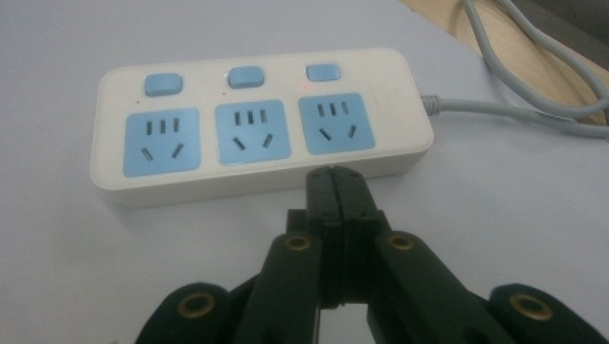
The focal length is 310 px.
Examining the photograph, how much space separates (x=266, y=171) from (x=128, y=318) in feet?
0.305

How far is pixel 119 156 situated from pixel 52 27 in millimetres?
138

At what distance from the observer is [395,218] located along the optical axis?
0.173 metres

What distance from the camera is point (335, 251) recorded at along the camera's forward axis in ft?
0.260

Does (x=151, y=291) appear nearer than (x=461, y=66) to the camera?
Yes

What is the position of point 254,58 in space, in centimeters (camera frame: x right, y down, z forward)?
(-2.7, -6.3, 17.2)

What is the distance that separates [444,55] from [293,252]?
0.710ft

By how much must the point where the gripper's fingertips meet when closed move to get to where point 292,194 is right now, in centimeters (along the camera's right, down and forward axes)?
(-1.5, 0.6, 6.1)

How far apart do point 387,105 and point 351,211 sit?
102 millimetres

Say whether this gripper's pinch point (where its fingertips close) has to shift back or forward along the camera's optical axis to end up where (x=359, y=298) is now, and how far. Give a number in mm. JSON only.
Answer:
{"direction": "back", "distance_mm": 32}

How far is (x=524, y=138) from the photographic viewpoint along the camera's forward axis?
20.3 centimetres

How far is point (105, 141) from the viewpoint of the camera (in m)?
0.145

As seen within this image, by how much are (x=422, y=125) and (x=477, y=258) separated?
7.8 centimetres

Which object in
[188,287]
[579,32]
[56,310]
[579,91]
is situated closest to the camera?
[188,287]

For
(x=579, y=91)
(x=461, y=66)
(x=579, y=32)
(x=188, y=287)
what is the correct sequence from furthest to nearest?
1. (x=579, y=32)
2. (x=579, y=91)
3. (x=461, y=66)
4. (x=188, y=287)

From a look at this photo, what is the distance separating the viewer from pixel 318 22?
0.754 feet

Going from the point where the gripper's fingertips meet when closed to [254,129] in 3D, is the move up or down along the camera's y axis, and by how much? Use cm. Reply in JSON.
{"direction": "up", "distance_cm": 2.7}

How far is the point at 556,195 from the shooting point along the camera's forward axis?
188mm

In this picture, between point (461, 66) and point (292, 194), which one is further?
point (461, 66)

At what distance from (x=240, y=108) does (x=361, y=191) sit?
0.090m

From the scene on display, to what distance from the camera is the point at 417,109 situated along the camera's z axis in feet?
0.550

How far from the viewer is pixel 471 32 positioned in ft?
0.886

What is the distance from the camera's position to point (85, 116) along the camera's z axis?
0.182m

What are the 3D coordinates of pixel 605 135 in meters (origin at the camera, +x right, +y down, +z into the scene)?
(0.199, -0.024, 0.205)

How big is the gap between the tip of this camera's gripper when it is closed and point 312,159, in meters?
0.040

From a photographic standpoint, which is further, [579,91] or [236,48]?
[579,91]

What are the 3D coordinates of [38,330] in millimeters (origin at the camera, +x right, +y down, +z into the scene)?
(-118, 71, 138)
